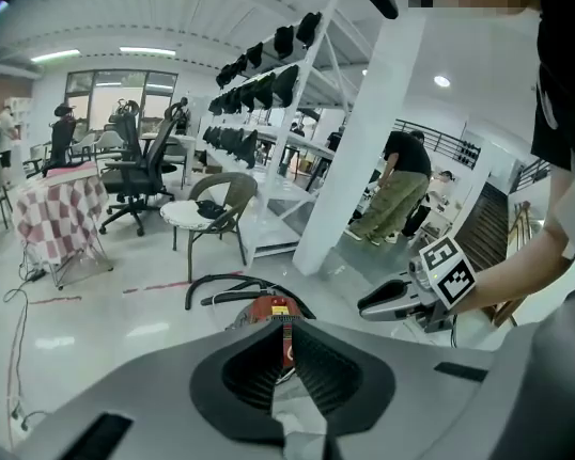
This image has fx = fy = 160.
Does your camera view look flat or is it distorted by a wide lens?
It is distorted by a wide lens, with straight lines looking curved and the room tilted.

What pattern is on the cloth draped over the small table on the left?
Pink and white checks

What depth does the camera see the wicker chair @ (x=232, y=193) at?
Approximately 114.0 cm.

Say the depth of the spot at (x=392, y=238).
215.1 cm or so.

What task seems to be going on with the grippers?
Possibly handling a vacuum cleaner

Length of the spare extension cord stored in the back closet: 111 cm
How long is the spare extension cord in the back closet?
111 cm

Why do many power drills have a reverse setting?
It lets the drill turn the other way to remove screws or back out a stuck bit.

